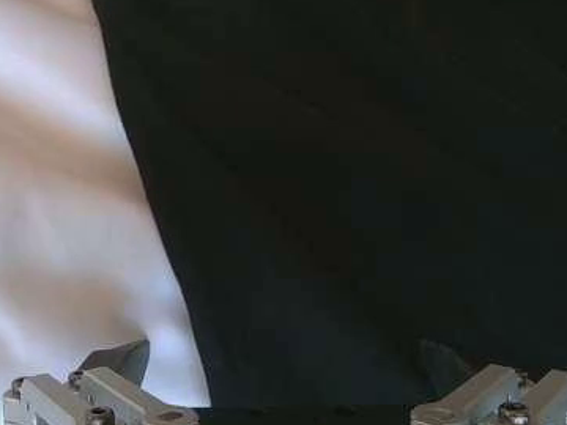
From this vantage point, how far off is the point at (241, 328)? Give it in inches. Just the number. 8.4
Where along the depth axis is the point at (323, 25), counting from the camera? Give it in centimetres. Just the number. 34.6
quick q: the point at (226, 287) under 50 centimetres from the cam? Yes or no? Yes.
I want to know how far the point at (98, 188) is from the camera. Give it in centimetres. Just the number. 22.6
